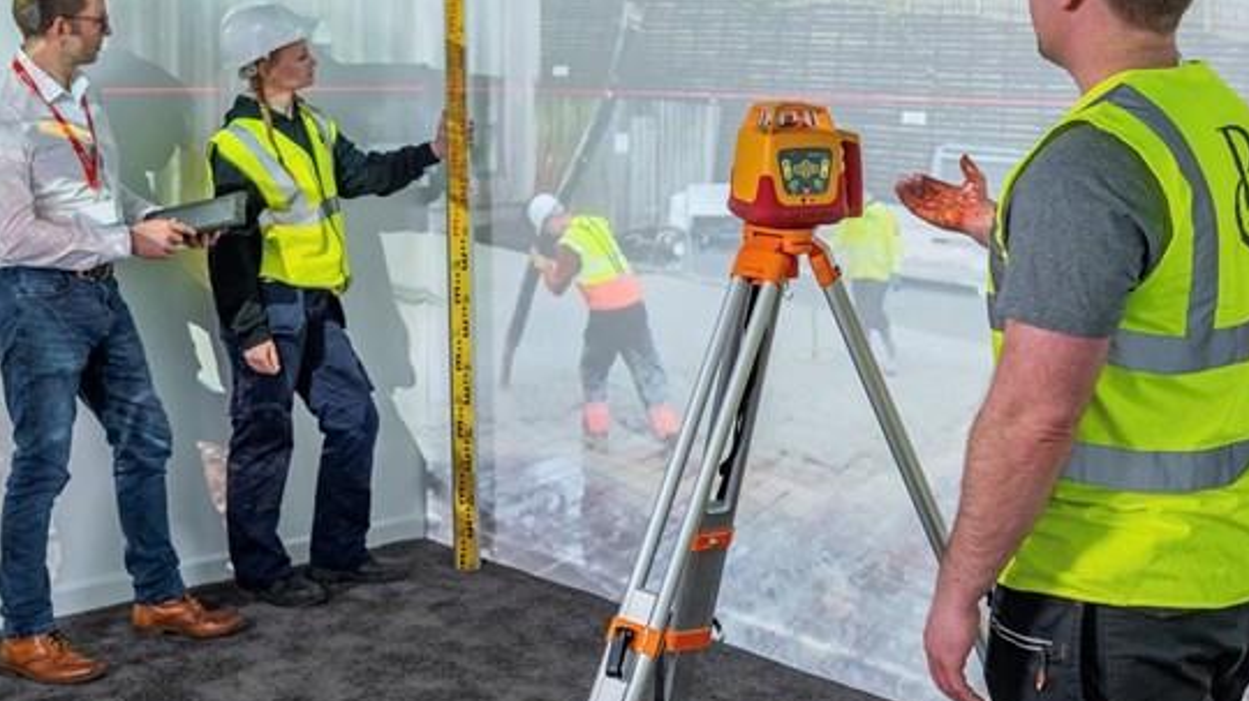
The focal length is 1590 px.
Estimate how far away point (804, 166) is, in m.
2.254
